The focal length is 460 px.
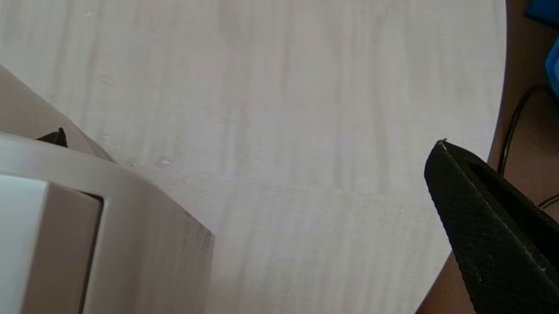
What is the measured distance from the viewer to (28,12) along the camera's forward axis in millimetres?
261

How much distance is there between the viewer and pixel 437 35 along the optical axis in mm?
249

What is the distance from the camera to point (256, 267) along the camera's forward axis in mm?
218

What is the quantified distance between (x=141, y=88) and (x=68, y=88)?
0.141ft

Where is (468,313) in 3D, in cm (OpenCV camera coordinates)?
(18.8, 15.9, 48.9)

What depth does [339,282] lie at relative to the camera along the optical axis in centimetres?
21.5

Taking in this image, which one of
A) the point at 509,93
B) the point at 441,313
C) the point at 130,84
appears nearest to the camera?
the point at 130,84

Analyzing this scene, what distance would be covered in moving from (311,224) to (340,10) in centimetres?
11.6

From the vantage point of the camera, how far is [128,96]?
0.801ft

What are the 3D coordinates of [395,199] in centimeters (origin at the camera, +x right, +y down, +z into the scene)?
(5.3, 2.0, 22.5)

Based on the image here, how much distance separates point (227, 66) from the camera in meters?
0.247

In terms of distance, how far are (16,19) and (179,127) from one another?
127 mm

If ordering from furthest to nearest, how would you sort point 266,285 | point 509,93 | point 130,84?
point 509,93 → point 130,84 → point 266,285

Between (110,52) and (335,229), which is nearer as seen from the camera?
(335,229)

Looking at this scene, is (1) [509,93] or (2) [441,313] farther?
(1) [509,93]

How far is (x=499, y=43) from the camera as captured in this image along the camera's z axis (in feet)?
0.810

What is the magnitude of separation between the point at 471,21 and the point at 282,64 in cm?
9.8

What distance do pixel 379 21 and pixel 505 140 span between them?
35.2 centimetres

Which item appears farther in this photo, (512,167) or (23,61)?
(512,167)

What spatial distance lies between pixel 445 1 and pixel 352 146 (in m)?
0.094

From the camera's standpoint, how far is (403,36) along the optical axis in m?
0.249

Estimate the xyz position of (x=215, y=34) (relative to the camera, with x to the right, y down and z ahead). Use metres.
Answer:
(-0.036, -0.067, 0.253)

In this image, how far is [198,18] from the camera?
25.6 centimetres
